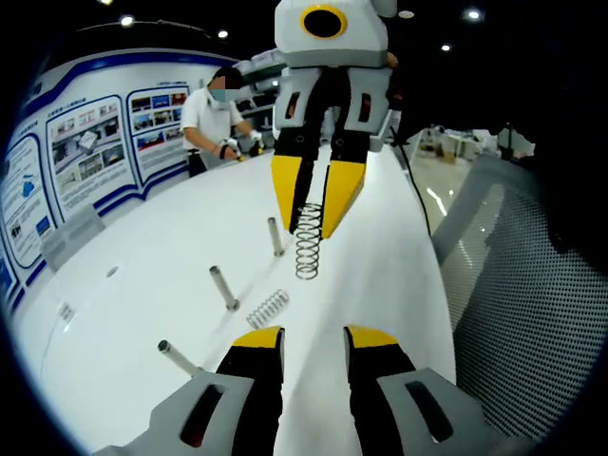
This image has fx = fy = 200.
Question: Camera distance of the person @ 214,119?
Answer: 108.2cm, roughly.

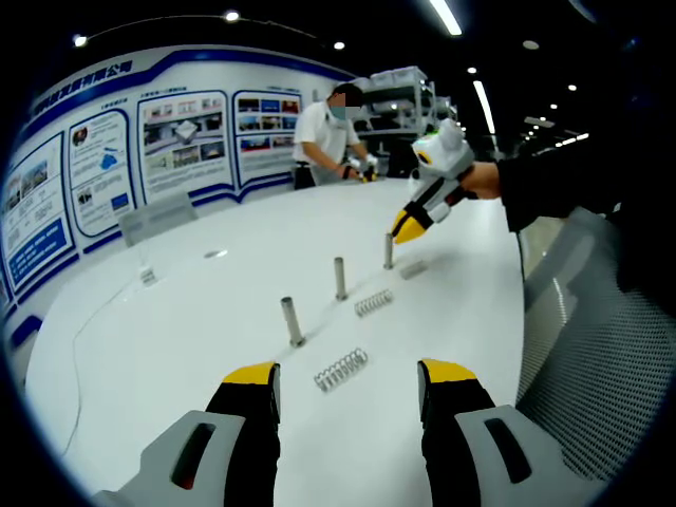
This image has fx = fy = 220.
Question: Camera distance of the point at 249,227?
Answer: 63.9cm, roughly.

